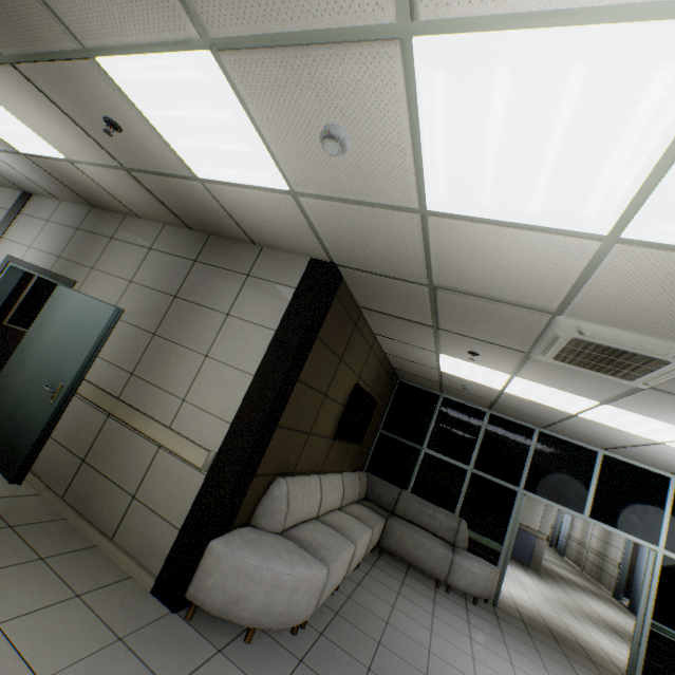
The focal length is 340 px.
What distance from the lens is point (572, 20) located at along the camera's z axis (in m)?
1.05

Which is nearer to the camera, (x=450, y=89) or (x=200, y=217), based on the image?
(x=450, y=89)

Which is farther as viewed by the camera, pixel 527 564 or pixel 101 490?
pixel 527 564

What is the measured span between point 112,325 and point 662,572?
9.01 m

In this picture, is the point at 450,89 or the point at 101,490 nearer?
the point at 450,89

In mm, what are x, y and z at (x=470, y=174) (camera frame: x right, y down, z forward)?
(680, -832, 1727)

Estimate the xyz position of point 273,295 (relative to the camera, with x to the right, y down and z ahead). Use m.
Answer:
(-0.67, -0.44, 3.52)

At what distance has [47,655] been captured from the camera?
6.52 feet

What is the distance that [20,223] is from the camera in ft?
18.2

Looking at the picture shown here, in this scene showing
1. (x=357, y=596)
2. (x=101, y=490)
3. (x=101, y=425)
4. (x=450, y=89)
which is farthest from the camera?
(x=357, y=596)

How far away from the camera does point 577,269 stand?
2.06 metres

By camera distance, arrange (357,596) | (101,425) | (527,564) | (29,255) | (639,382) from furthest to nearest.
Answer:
(527,564), (29,255), (357,596), (101,425), (639,382)

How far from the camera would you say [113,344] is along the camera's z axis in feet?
13.0

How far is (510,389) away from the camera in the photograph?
5034 millimetres

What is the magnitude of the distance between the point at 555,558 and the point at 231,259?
64.1 ft

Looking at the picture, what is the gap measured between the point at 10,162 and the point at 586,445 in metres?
10.4

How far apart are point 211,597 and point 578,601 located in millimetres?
10998

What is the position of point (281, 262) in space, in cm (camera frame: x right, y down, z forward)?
(-60, -81, 364)

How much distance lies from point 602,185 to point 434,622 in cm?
529

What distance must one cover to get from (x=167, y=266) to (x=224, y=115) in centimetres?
256

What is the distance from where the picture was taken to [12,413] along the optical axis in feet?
12.6

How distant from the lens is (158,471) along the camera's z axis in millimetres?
3209

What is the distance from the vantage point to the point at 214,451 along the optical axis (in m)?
3.11
